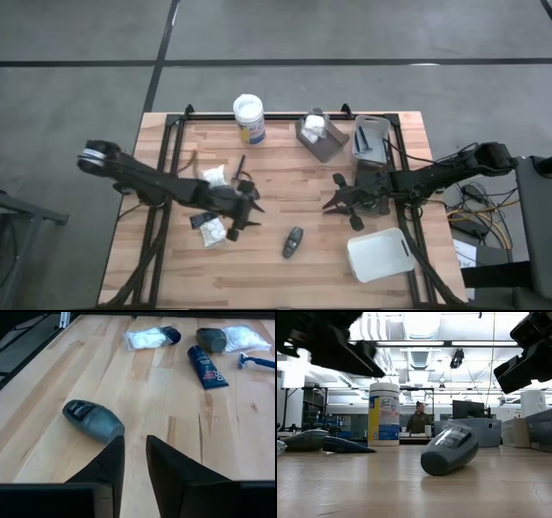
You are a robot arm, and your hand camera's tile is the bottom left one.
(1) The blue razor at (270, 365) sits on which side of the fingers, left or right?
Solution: Right.
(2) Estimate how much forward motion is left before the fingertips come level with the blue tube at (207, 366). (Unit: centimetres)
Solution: 25.5cm.
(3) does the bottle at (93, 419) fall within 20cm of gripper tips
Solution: Yes.
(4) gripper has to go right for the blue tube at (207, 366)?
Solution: Yes.
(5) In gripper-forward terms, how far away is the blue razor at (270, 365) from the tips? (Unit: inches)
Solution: 10.2in.
